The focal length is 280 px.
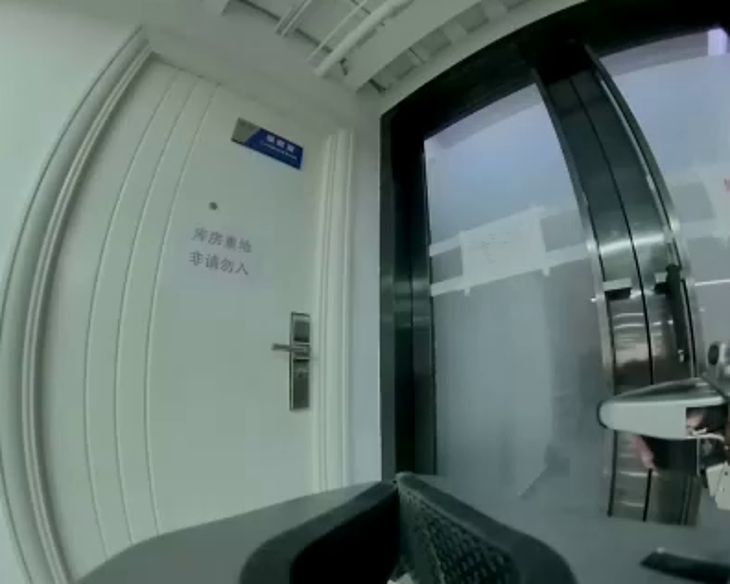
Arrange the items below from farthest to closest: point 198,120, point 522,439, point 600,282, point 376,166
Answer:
point 376,166 → point 198,120 → point 522,439 → point 600,282

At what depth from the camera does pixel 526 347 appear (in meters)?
0.852

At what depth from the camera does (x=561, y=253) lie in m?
0.838

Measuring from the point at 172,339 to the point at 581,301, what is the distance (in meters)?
1.233

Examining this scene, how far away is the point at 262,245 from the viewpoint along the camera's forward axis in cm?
96.7

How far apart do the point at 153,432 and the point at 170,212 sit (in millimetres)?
619

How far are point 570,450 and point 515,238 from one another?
79.1 centimetres

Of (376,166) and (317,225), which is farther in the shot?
(376,166)

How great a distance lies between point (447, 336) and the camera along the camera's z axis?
111.5cm

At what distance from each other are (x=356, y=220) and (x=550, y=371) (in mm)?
1018

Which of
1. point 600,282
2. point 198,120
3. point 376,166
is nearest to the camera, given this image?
point 600,282

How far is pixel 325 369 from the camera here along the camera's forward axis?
96.1 centimetres

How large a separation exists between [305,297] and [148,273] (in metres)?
0.517

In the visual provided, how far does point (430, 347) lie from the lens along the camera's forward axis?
1148 millimetres

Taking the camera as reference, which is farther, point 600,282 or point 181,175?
point 181,175

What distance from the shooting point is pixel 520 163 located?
3.416 ft

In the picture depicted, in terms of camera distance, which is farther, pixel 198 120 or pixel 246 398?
pixel 198 120

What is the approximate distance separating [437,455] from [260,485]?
698mm

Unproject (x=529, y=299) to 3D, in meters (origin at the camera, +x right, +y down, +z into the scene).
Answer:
(0.583, 0.010, 0.888)

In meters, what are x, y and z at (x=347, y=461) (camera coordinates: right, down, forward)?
(-0.077, 0.620, 0.902)

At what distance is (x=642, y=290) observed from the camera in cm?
60.1

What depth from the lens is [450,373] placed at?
1055mm

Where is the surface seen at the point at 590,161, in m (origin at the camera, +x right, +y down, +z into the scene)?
(0.795, -0.519, 0.802)
